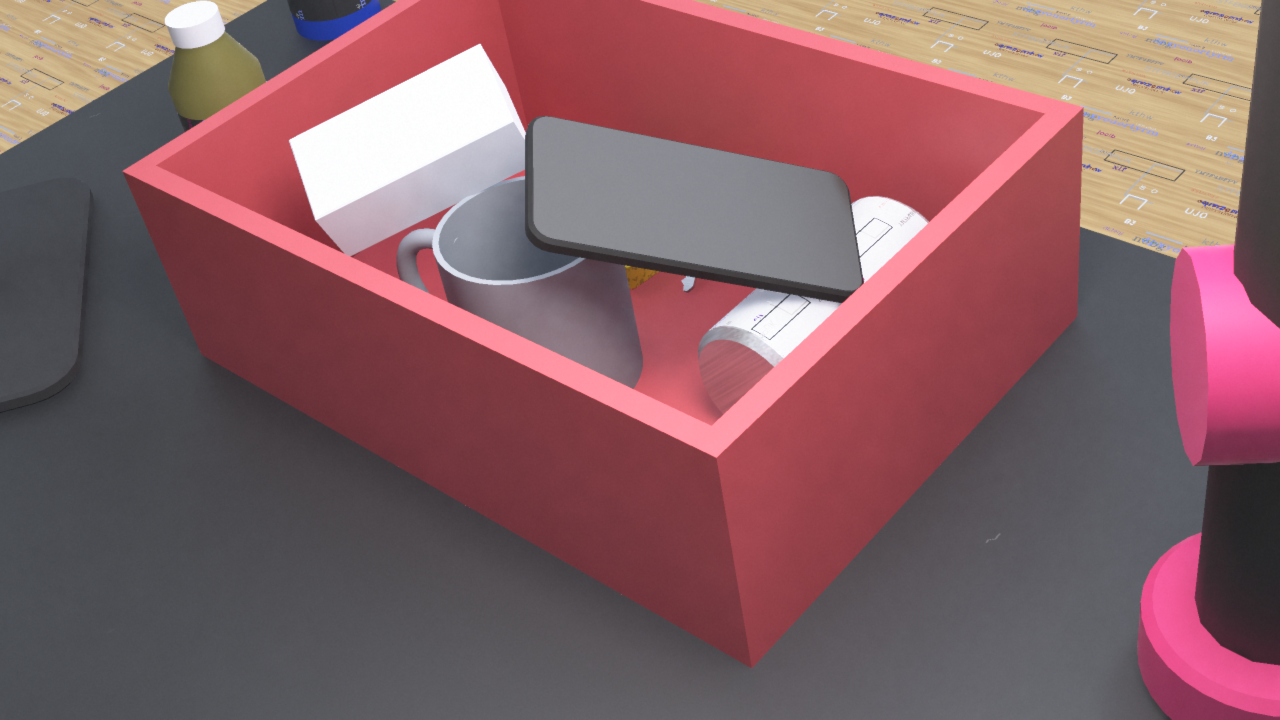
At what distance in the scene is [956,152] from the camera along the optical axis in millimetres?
756

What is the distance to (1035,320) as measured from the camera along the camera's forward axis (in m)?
0.746

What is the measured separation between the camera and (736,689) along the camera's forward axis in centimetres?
64.3

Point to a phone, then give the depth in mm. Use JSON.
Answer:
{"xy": [689, 210], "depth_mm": 709}

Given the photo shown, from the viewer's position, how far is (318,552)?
29.09 inches

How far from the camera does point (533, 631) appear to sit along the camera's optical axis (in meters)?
0.683

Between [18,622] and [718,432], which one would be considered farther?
[18,622]

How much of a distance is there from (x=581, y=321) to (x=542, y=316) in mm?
20

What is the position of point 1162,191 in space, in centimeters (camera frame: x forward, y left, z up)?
(196.1, -64.1, 20.7)

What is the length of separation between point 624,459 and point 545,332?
13.1 centimetres

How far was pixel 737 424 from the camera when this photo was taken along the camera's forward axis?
1.919ft

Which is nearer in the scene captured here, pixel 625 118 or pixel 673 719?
pixel 673 719

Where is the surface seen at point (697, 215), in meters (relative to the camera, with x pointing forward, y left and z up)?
(0.709, -0.025, 0.064)

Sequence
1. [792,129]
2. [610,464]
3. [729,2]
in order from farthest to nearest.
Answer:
[729,2]
[792,129]
[610,464]

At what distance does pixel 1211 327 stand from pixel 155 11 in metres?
2.581

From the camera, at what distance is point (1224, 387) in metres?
0.483

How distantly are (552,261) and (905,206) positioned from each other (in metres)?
0.180

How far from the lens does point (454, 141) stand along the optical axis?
74.7 centimetres
